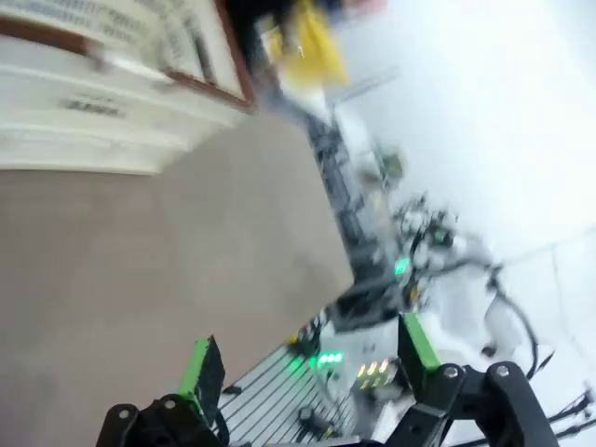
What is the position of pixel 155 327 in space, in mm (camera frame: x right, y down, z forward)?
(-190, 130, 409)

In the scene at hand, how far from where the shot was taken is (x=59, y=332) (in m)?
0.284

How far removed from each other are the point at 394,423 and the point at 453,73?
11.289ft

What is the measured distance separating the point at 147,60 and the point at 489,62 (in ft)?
12.085

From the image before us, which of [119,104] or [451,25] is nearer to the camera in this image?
[119,104]

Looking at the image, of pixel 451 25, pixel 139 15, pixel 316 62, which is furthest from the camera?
pixel 451 25

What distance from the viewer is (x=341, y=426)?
102.6cm

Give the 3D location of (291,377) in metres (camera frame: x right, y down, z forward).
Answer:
(-0.024, 0.413, 0.884)

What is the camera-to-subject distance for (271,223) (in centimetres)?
78.2

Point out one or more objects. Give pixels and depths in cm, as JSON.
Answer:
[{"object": "basket", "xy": [92, 102], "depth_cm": 25.5}]

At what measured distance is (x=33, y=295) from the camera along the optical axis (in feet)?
0.885

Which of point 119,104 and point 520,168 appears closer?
point 119,104

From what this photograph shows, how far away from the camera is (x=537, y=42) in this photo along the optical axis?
8.443 ft

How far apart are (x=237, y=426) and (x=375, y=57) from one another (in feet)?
12.967

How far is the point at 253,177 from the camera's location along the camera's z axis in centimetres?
77.4

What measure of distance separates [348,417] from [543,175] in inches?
127.76

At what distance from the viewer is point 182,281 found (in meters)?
0.483

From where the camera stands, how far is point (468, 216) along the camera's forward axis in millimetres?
3421
